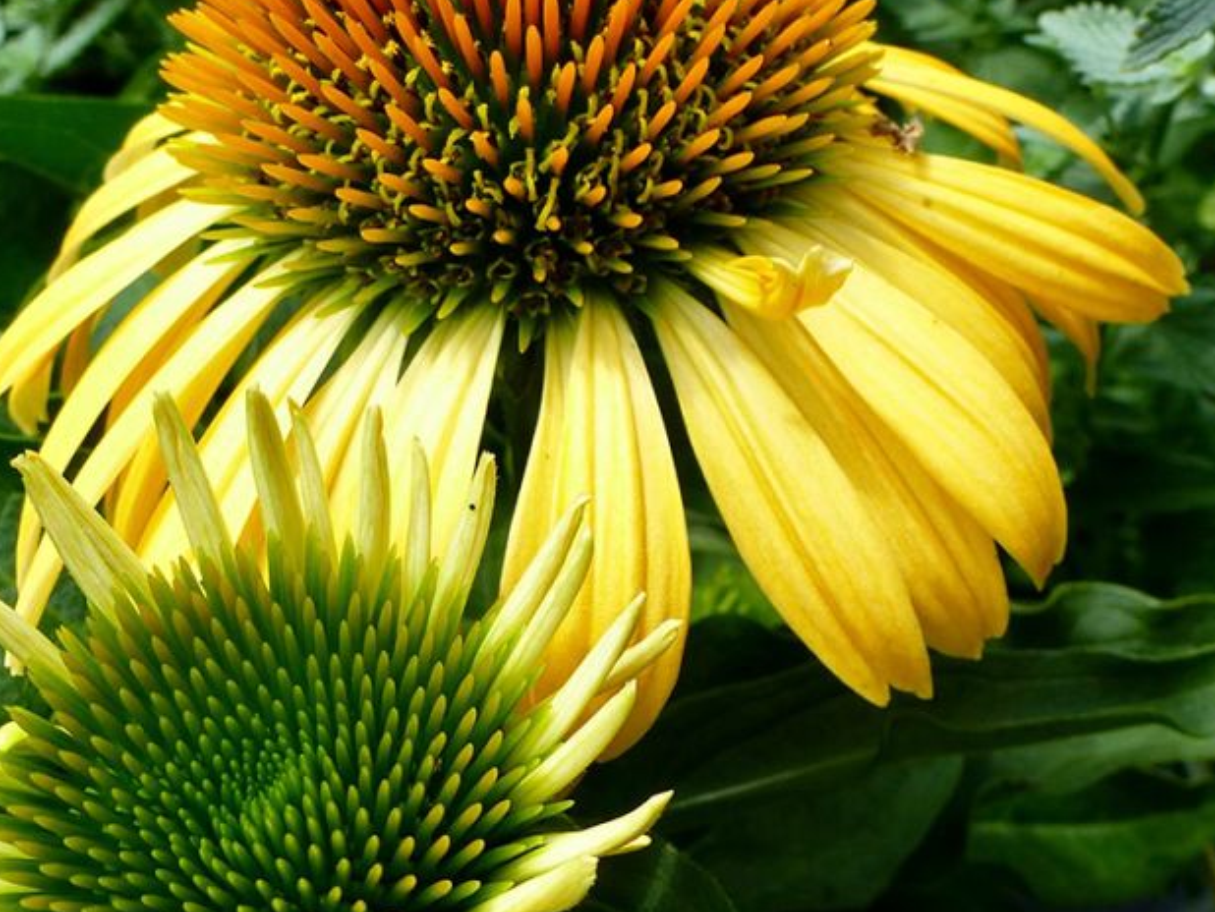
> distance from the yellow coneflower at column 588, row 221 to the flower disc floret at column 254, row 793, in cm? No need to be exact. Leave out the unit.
4
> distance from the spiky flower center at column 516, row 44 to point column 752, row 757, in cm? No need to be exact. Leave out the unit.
5
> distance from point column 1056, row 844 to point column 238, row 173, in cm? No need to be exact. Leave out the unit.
9
